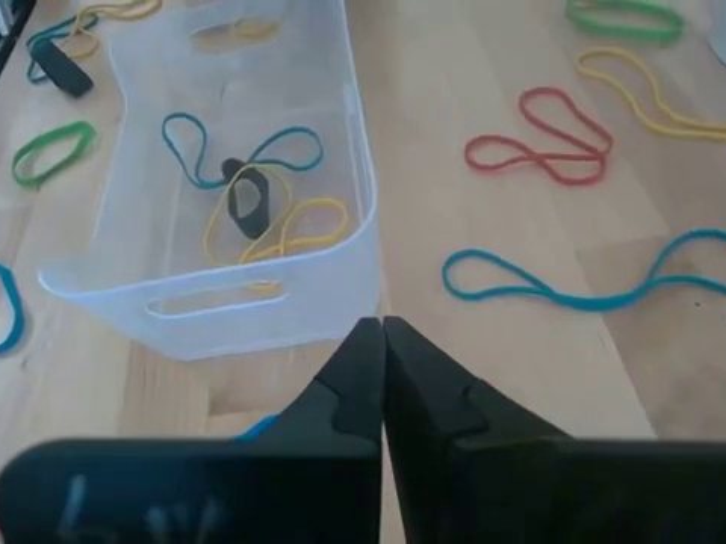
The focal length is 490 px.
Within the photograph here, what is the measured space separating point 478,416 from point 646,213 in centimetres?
23.4

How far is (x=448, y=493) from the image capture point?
64 mm

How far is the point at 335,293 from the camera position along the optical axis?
0.20m

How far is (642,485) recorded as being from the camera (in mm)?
36

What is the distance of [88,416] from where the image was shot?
237 mm

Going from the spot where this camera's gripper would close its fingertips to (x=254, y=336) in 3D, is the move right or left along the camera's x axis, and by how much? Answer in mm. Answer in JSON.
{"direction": "left", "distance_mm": 54}

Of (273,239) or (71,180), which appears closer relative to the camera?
(273,239)

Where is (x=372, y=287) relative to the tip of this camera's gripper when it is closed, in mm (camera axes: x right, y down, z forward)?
(1, -11, 114)

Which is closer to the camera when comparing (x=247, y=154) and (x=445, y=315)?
(x=445, y=315)

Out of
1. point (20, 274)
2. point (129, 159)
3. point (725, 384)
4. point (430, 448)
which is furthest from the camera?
point (20, 274)

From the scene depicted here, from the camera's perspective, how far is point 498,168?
0.944 ft

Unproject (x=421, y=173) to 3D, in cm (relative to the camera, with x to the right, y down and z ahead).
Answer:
(3.4, -5.9, 29.5)

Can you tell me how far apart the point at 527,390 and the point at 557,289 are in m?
0.05

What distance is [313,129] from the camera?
32.8 centimetres

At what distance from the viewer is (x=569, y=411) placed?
0.686 feet

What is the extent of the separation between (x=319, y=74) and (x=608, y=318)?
256mm

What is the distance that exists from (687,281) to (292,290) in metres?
0.18

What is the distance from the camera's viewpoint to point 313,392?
0.237 feet

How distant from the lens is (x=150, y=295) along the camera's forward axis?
0.594 ft

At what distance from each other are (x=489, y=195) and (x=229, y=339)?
0.16m

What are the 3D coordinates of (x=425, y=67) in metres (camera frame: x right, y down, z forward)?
(0.043, -0.144, 0.349)

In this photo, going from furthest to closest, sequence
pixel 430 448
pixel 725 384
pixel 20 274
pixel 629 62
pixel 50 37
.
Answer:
pixel 50 37
pixel 629 62
pixel 20 274
pixel 725 384
pixel 430 448

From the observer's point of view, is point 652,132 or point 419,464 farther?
point 652,132

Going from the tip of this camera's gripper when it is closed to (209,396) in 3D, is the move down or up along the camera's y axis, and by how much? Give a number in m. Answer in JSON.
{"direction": "down", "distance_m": 0.042}

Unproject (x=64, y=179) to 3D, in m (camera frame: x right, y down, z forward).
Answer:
(-0.217, -0.067, 0.342)

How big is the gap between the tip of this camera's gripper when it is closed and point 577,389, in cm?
13.9

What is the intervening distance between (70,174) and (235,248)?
6.42 inches
